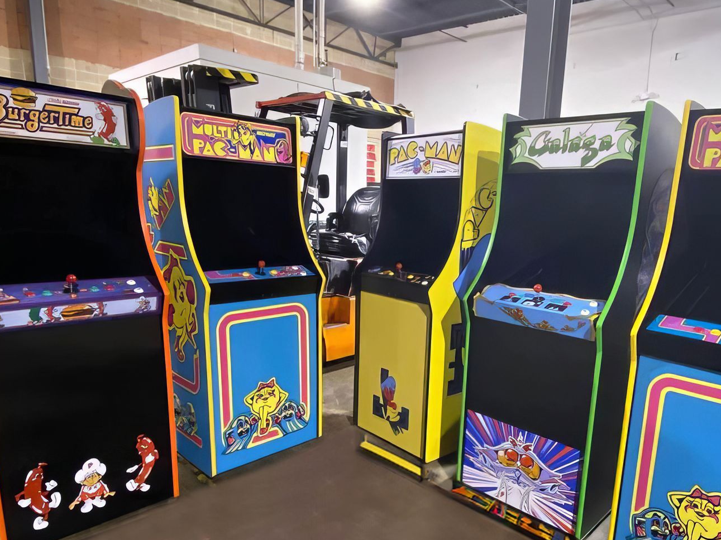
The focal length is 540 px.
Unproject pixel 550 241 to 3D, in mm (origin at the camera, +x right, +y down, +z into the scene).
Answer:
(892, -130, 2432)

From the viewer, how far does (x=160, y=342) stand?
2.45 m

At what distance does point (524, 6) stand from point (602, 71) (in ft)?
6.01

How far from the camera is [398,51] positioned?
41.5 ft

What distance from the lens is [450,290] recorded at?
2.69 meters

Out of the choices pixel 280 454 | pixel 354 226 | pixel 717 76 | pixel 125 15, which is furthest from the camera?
pixel 125 15

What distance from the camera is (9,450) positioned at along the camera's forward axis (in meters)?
2.12

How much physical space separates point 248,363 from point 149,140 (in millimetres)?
1207

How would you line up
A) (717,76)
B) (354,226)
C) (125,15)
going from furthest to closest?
(125,15)
(717,76)
(354,226)

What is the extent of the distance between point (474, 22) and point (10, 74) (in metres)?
7.68

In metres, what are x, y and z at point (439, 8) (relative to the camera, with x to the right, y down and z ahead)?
(1.51, -4.77, 10.20)

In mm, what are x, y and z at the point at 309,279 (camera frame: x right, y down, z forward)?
(-265, 61, 2953)

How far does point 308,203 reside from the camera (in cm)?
426

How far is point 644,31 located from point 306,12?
6.12m

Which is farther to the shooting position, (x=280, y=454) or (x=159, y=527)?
(x=280, y=454)

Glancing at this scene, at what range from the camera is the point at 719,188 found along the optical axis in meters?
1.87

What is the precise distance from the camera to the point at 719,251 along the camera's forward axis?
188 cm

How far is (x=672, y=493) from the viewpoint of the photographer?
181 centimetres

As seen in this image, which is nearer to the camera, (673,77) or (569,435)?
(569,435)

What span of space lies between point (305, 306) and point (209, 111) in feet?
3.46

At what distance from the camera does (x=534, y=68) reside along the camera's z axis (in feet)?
11.7

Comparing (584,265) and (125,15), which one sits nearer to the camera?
(584,265)

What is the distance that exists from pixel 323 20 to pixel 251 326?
515cm
